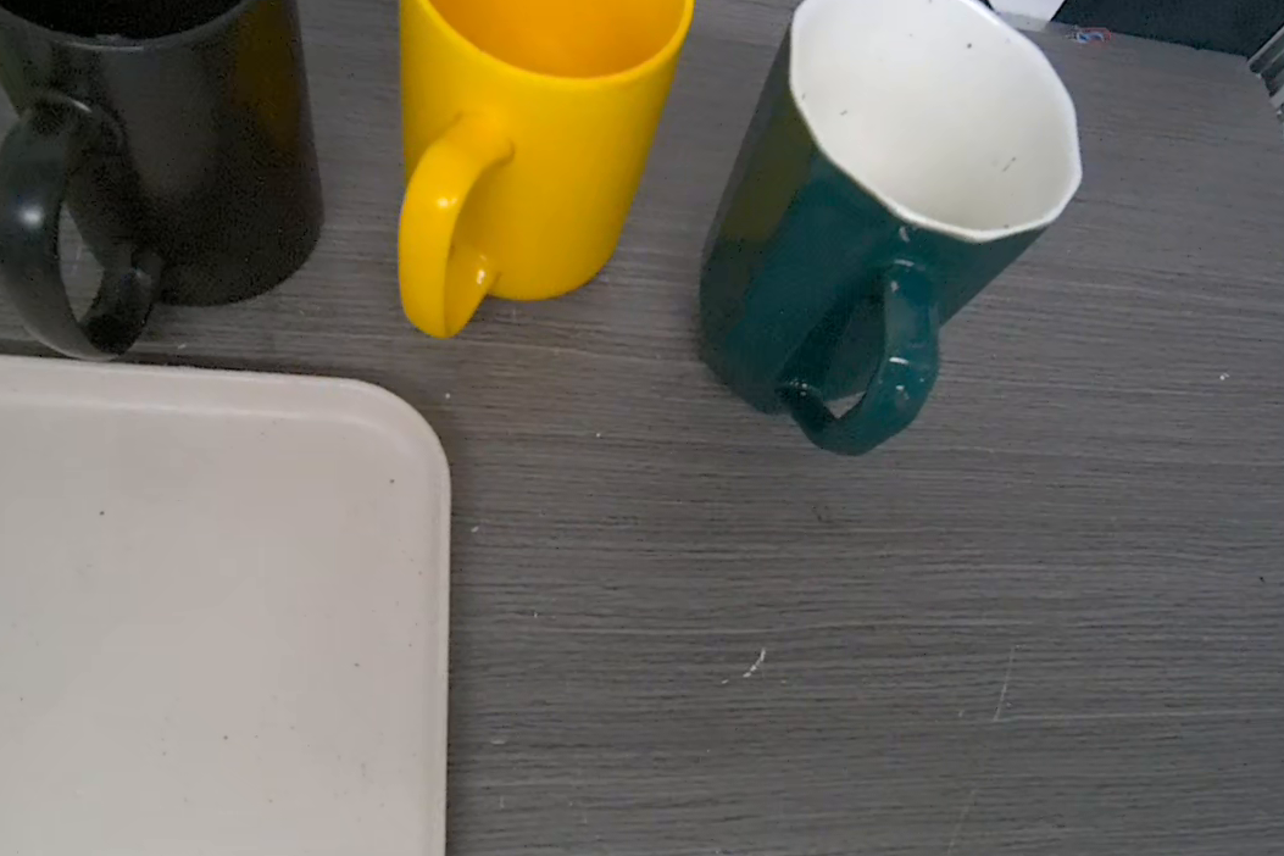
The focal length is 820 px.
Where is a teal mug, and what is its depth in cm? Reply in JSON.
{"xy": [904, 139], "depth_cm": 25.5}
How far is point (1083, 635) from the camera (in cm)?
30.3
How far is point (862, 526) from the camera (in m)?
0.300
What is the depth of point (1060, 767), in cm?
28.3
